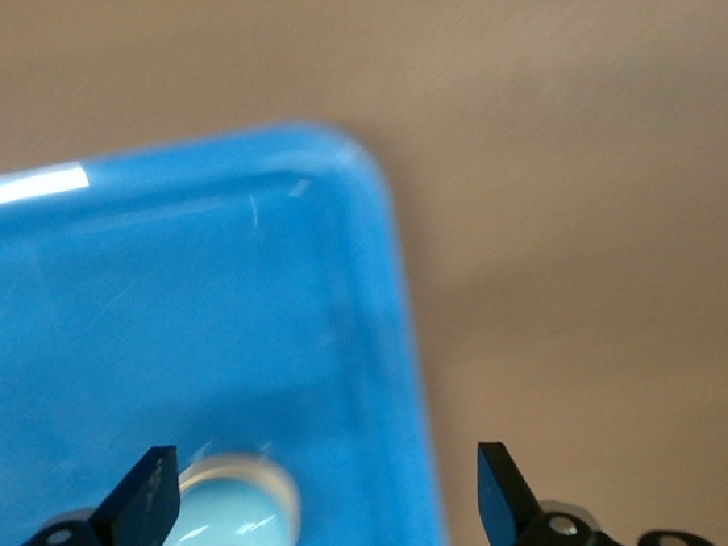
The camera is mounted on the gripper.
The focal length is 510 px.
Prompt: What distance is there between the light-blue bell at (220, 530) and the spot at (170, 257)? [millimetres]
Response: 124 mm

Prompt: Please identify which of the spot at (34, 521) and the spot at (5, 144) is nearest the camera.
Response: The spot at (5, 144)

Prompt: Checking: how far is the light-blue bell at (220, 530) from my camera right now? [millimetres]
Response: 227 mm

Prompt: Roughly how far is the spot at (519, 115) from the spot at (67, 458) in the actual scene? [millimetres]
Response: 261 mm

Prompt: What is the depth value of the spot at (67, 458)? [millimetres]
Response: 238 mm

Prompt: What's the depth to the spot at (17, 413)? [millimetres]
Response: 230 mm

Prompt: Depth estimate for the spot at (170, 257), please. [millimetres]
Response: 220 mm

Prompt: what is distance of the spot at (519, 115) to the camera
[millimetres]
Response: 223 mm

